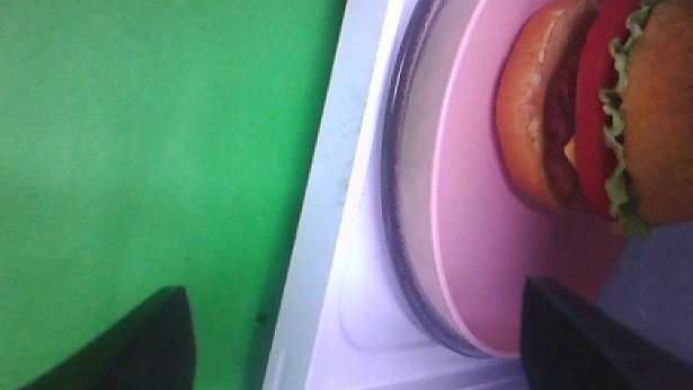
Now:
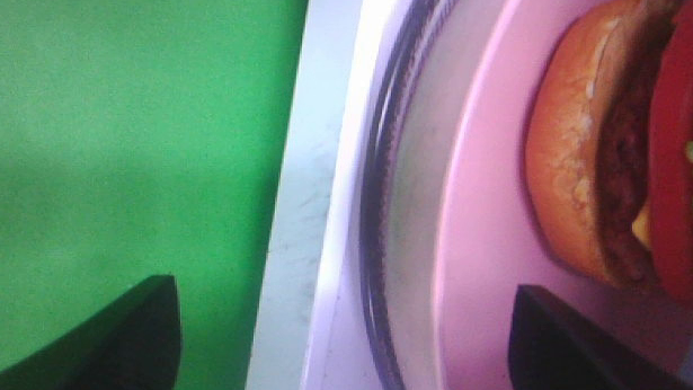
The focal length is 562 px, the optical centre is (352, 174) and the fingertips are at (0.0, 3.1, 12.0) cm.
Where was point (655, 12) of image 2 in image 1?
[590, 7]
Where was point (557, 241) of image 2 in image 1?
[515, 169]
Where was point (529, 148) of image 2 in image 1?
[498, 98]
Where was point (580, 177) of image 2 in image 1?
[532, 118]
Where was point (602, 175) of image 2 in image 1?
[547, 116]
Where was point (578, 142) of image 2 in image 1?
[531, 92]
